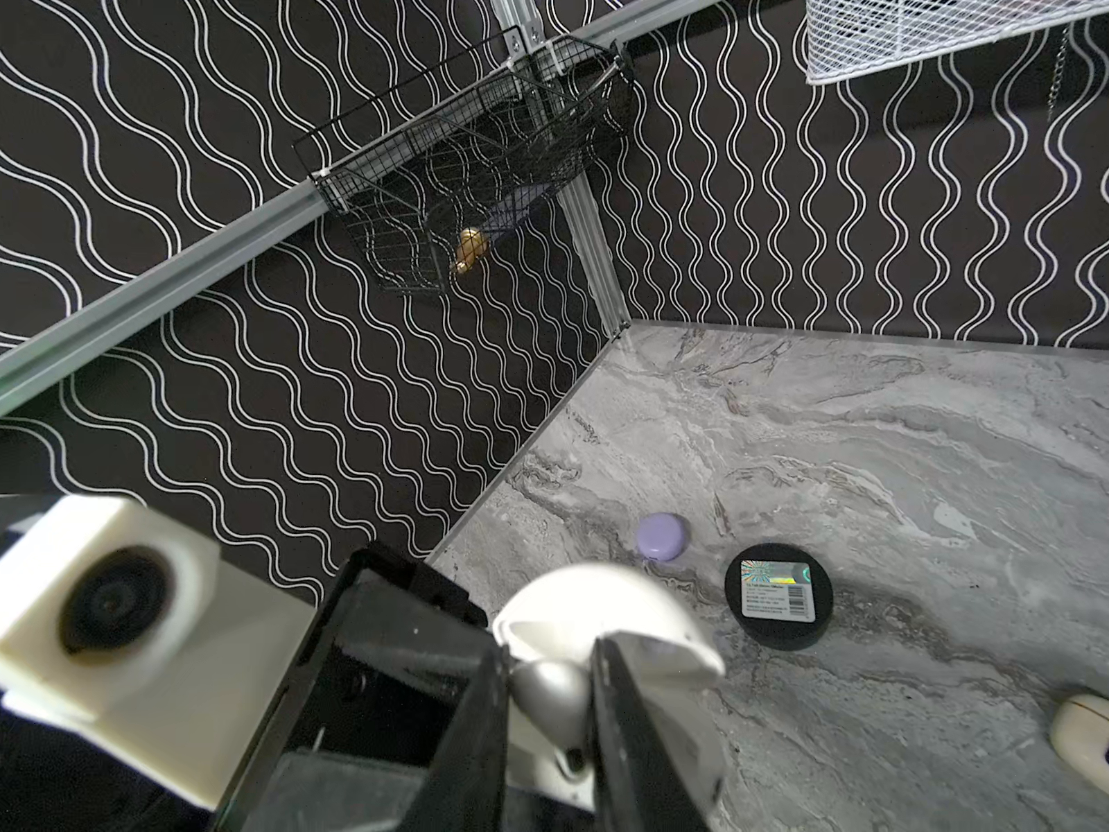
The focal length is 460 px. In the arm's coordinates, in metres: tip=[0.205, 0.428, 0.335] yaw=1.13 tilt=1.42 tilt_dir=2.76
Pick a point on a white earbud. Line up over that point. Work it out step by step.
White earbud: pixel (549, 696)
Going straight down, the gripper lands: below the picture
Offset right in the picture ≈ 0.001 m
Offset up in the picture ≈ -0.006 m (measured in the arm's xy plane; from this camera angle, the point appears above the landing spot)
Picture right, in the arm's axes = (cos(yaw), sin(yaw)) = (cos(1.13), sin(1.13)) = (0.427, 0.904)
Picture up, in the arm's axes = (-sin(yaw), cos(yaw)) = (-0.904, 0.427)
Move = offset right × picture right + offset up × picture up = 0.001 × (0.427, 0.904) + (-0.006) × (-0.904, 0.427) = (0.006, -0.002) m
Goal = tip + move = (0.205, 0.428) + (0.006, -0.002) = (0.211, 0.426) m
Length of the move = √(0.006² + (-0.002)²) = 0.006 m
Lined up before the move (within 0.02 m)? 0.006 < 0.02, so yes
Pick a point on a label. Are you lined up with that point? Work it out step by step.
Label: pixel (779, 606)
Going straight down, the gripper lands: below the picture
Offset right in the picture ≈ 0.078 m
Offset up in the picture ≈ 0.175 m
Picture right, in the arm's axes = (cos(yaw), sin(yaw)) = (cos(1.13), sin(1.13)) = (0.427, 0.904)
Picture up, in the arm's axes = (-sin(yaw), cos(yaw)) = (-0.904, 0.427)
Move = offset right × picture right + offset up × picture up = 0.078 × (0.427, 0.904) + 0.175 × (-0.904, 0.427) = (-0.125, 0.145) m
Goal = tip + move = (0.205, 0.428) + (-0.125, 0.145) = (0.080, 0.573) m
Length of the move = √((-0.125)² + 0.145²) = 0.191 m
Lined up (within 0.02 m)? 0.191 ≥ 0.02, so no
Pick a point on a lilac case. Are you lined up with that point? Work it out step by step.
Lilac case: pixel (662, 536)
Going straight down, the gripper lands: below the picture
Offset right in the picture ≈ -0.003 m
Offset up in the picture ≈ 0.267 m
Picture right, in the arm's axes = (cos(yaw), sin(yaw)) = (cos(1.13), sin(1.13)) = (0.427, 0.904)
Picture up, in the arm's axes = (-sin(yaw), cos(yaw)) = (-0.904, 0.427)
Move = offset right × picture right + offset up × picture up = -0.003 × (0.427, 0.904) + 0.267 × (-0.904, 0.427) = (-0.243, 0.111) m
Goal = tip + move = (0.205, 0.428) + (-0.243, 0.111) = (-0.038, 0.539) m
Length of the move = √((-0.243)² + 0.111²) = 0.267 m
Lined up (within 0.02 m)? 0.267 ≥ 0.02, so no
